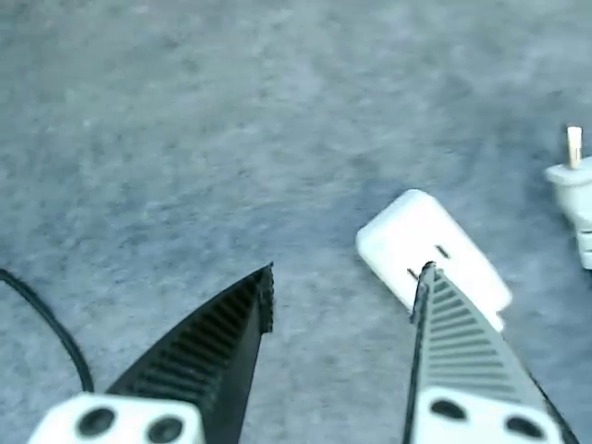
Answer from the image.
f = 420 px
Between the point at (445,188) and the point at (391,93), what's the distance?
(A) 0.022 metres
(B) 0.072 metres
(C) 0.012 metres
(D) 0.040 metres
(D)

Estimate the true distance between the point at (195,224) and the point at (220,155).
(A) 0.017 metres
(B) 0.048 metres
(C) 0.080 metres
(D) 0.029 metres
(D)

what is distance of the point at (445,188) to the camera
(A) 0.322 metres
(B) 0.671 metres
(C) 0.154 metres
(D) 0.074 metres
(C)

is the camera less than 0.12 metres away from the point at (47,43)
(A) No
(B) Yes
(A)

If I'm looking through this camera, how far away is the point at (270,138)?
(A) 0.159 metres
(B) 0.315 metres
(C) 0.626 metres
(A)

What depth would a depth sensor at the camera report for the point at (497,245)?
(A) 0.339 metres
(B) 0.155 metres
(B)

